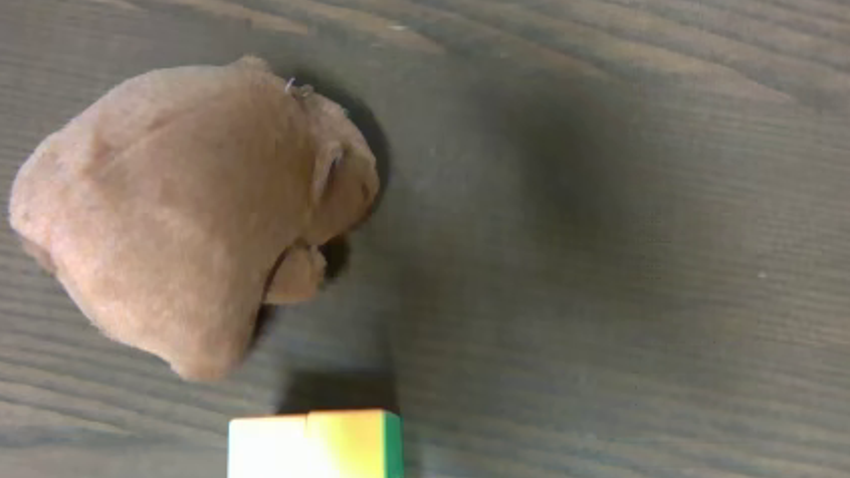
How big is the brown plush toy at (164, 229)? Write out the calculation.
True span ≈ 9.8 cm
Edges: (81, 307), (312, 93)
Span in the image = √((312 − 81)² + (307 − 93)²) = 315 px
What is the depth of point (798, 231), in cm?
28.1
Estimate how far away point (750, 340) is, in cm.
27.1
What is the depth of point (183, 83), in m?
0.194
